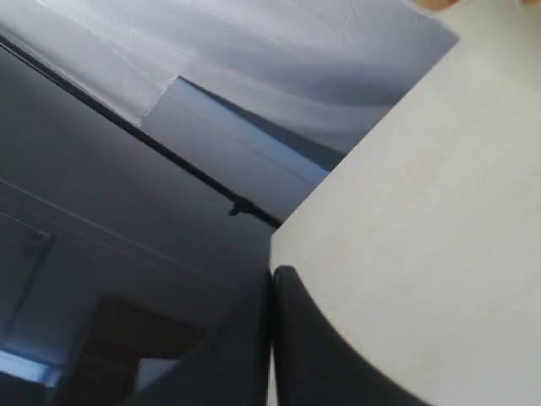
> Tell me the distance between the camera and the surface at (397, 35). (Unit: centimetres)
about 79.1 centimeters
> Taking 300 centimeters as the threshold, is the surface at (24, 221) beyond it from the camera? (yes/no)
no
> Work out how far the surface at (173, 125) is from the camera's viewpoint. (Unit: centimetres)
about 108.1 centimeters
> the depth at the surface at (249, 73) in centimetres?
about 89.4 centimeters
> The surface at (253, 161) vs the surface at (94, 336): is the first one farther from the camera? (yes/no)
no
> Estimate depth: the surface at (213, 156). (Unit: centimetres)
about 116.4 centimeters
